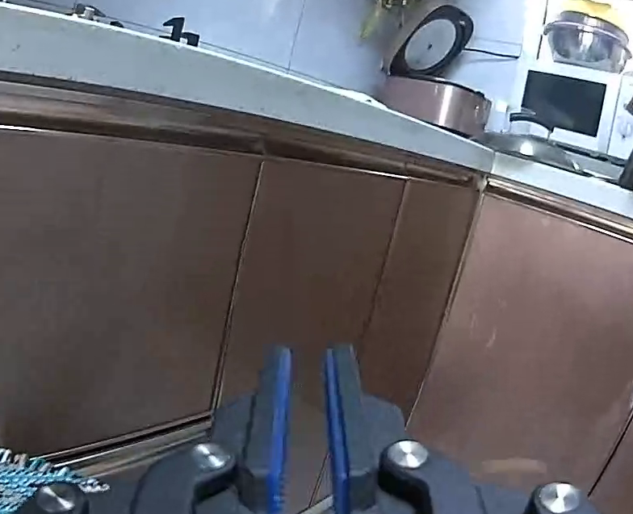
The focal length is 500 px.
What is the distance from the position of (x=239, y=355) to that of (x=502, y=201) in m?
0.622

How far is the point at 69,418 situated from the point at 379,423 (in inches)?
15.94

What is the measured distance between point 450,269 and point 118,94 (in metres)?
0.762

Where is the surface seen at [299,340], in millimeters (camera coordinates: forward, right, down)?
(640, -22, 109)

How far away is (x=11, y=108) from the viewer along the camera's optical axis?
10.89 inches

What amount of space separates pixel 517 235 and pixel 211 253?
658mm

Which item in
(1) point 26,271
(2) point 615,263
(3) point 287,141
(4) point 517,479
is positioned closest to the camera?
(1) point 26,271

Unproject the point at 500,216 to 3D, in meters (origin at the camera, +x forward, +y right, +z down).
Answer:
(0.925, 0.360, -0.076)

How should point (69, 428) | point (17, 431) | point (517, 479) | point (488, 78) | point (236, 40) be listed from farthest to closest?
point (488, 78) → point (236, 40) → point (517, 479) → point (69, 428) → point (17, 431)

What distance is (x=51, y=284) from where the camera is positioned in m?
0.348

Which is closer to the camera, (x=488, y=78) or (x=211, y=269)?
(x=211, y=269)

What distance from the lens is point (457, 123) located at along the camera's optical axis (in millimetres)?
1286

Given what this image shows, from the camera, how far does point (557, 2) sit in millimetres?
1375

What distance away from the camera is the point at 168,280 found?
1.445 feet

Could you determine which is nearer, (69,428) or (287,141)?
(69,428)

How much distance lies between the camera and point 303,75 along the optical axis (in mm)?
1257

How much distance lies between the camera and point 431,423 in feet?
3.420

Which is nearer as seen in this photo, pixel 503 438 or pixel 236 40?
pixel 503 438

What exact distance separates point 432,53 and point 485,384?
3.299 ft

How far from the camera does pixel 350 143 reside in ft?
1.879

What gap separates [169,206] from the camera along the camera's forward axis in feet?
1.355

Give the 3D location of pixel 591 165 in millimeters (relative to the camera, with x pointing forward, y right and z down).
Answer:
(1242, 786, -252)

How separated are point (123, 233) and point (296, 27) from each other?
977 millimetres
